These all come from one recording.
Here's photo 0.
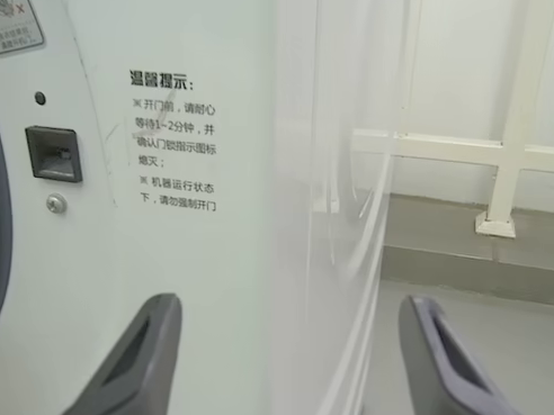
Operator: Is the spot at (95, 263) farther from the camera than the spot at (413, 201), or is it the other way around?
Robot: The spot at (413, 201).
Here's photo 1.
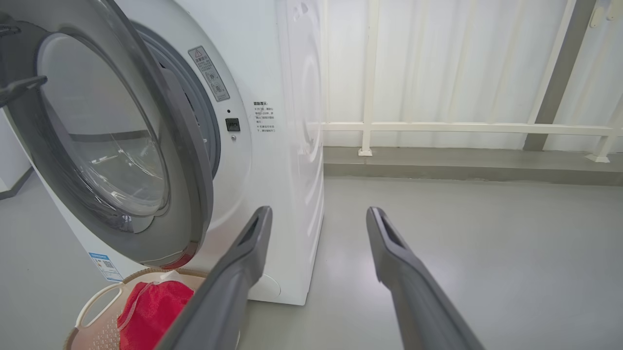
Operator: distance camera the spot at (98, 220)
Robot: About 47.7 cm.
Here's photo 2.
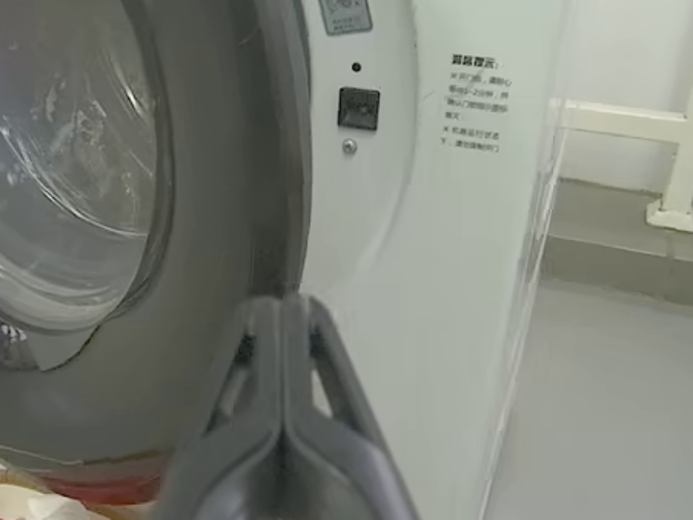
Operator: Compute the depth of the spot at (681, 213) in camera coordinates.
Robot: About 129.5 cm.
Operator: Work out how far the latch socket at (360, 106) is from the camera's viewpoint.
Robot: About 41.9 cm.
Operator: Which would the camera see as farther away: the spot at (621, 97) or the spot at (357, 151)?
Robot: The spot at (621, 97).
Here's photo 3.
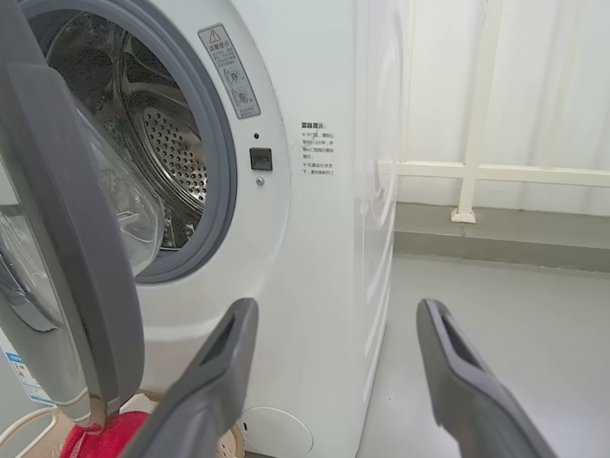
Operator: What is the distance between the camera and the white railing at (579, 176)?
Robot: About 116.9 cm.
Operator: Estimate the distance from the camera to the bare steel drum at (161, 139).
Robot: About 86.9 cm.
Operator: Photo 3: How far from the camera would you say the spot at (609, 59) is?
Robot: About 109.6 cm.
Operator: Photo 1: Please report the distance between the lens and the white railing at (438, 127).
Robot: About 123.1 cm.
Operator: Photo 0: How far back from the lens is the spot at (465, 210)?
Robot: About 119.9 cm.
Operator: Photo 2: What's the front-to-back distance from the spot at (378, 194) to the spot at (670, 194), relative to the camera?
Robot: About 85.6 cm.
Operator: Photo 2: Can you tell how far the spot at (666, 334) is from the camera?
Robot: About 116.6 cm.
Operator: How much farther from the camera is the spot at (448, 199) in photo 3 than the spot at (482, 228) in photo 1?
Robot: 50.5 cm.
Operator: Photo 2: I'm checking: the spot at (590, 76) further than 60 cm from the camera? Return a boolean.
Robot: True
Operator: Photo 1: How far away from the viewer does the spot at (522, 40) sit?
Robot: About 104.9 cm.
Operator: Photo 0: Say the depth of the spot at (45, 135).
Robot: About 22.7 cm.
